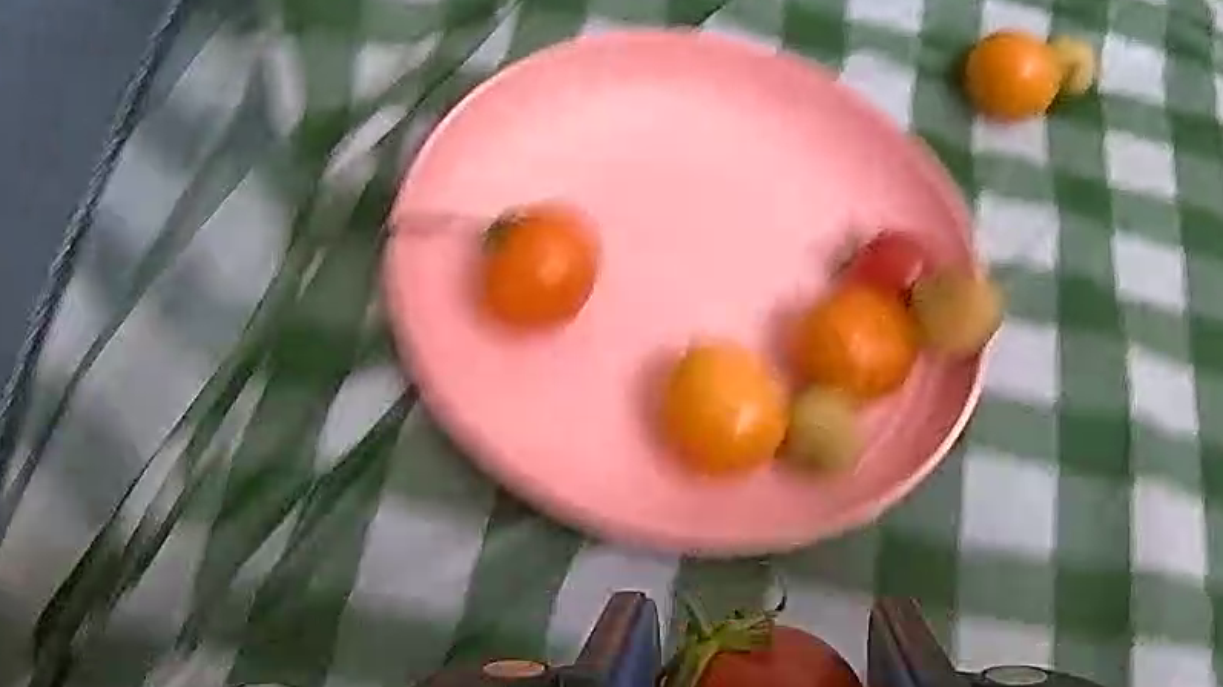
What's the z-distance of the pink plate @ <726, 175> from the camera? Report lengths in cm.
Maybe 40.8 cm.
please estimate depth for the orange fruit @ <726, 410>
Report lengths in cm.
It's about 33.4 cm away.
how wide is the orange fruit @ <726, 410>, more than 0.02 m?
Yep
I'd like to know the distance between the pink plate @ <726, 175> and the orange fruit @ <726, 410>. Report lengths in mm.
About 109 mm apart.
